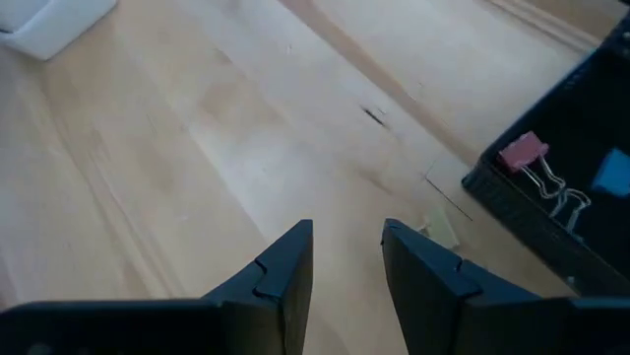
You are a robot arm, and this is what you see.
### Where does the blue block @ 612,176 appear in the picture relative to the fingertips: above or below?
above

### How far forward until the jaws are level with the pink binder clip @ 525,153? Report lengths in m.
0.021

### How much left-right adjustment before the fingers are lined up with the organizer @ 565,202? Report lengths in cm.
7.9 right

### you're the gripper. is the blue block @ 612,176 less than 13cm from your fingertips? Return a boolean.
true

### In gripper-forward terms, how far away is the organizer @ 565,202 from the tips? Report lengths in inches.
0.4

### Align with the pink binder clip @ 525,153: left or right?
right

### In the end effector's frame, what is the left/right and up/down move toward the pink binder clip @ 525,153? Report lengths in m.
0.067 right; 0.022 up

